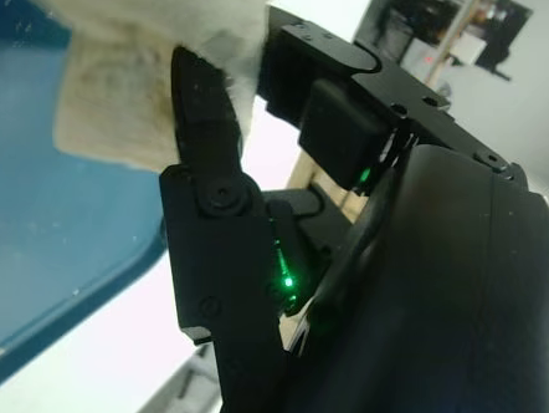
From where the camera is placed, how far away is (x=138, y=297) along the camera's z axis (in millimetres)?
335

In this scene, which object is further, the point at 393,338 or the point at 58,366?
the point at 58,366

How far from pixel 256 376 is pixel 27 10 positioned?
0.15 m

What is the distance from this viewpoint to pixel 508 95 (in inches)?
141.49

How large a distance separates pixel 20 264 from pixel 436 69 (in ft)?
11.74

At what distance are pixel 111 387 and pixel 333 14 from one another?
1.481ft

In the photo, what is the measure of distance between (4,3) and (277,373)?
14.5 centimetres

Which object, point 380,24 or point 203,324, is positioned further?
point 380,24

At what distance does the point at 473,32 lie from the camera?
3219mm

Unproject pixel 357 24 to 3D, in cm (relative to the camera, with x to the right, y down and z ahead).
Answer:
(10.5, -23.1, 48.3)

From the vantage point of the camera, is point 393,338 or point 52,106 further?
point 52,106

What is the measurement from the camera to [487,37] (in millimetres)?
3270

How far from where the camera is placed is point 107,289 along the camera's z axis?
268mm

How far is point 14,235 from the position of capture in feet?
0.60

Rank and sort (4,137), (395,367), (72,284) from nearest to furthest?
(395,367)
(4,137)
(72,284)

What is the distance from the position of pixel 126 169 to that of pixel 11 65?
89mm

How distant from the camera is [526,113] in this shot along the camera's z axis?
360.9 centimetres

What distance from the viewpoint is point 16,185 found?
17.0 centimetres

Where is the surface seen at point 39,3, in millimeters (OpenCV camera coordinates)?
(-83, -71, 139)

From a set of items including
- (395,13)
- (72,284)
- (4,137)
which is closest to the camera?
(4,137)

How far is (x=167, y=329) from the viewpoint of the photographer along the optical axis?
0.45 metres

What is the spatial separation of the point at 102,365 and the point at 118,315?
6.3 cm

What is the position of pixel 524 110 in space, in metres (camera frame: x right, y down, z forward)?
(2.476, -0.954, 3.601)
